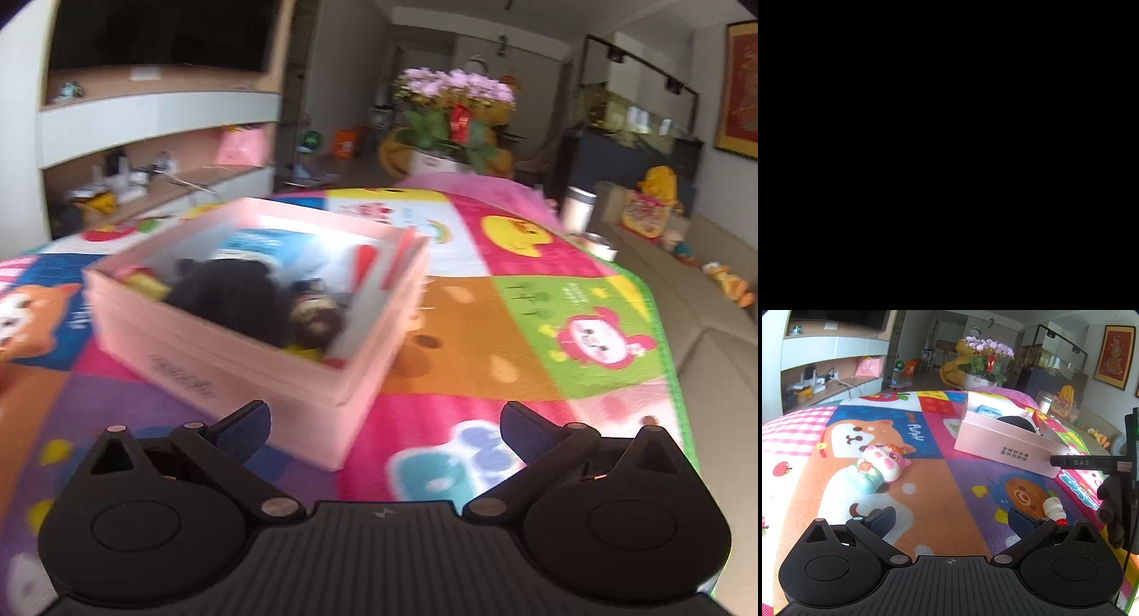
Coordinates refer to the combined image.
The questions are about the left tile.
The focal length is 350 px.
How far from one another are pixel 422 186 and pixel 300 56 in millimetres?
2109

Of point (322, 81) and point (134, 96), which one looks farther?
point (322, 81)

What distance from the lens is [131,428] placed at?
15.9cm

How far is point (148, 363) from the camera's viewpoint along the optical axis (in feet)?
0.582

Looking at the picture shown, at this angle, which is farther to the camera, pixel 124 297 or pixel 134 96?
pixel 134 96

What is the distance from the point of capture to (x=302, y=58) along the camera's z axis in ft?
6.561

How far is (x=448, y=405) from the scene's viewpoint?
0.227 meters

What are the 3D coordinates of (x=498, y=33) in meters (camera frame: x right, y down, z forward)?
(1.607, -3.998, 3.528)

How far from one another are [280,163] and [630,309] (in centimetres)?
245.7

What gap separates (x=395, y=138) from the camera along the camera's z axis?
1210mm

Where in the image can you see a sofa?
[710,303]

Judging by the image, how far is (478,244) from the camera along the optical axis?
0.451m

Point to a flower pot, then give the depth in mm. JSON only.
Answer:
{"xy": [451, 142], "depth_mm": 1049}

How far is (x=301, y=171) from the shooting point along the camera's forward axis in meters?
2.656

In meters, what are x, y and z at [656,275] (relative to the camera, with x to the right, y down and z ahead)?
(0.991, -0.164, 1.003)

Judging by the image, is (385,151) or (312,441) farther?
(385,151)

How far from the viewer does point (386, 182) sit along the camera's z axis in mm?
2962

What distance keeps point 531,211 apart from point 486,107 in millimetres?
594

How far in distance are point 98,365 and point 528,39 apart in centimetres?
555.3
